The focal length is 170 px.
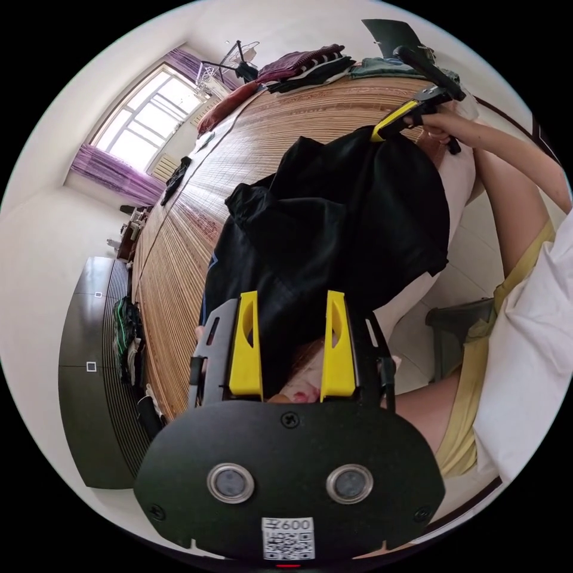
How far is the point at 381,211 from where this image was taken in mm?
202

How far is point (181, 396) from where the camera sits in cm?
39.8

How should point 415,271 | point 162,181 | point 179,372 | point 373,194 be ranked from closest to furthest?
point 415,271 < point 373,194 < point 179,372 < point 162,181

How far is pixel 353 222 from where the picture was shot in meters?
0.22

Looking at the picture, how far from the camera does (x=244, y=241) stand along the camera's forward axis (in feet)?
0.98

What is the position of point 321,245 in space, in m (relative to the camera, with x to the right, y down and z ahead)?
(0.042, -0.061, 0.219)

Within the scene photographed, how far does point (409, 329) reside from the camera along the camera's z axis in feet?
2.11

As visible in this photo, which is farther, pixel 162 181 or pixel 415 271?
pixel 162 181

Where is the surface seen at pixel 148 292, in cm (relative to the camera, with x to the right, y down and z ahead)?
(-76.3, 0.6, 71.7)

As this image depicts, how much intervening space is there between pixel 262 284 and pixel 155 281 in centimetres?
75.5

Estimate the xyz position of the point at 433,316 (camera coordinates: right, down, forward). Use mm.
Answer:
(612, 109, 561)

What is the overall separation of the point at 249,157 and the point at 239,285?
1.692ft

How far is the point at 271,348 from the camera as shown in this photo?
0.23 meters

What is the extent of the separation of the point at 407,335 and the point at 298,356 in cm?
65.9

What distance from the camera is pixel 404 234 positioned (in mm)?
175

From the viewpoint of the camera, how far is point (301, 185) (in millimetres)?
271

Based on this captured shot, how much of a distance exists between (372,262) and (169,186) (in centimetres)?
146.5

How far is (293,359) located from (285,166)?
13.29 inches

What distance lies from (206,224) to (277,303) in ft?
1.46

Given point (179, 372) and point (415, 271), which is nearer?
point (415, 271)

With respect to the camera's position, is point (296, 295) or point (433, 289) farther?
point (433, 289)

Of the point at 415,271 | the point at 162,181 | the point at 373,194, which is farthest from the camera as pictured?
the point at 162,181

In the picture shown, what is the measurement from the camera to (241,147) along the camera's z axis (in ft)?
1.79
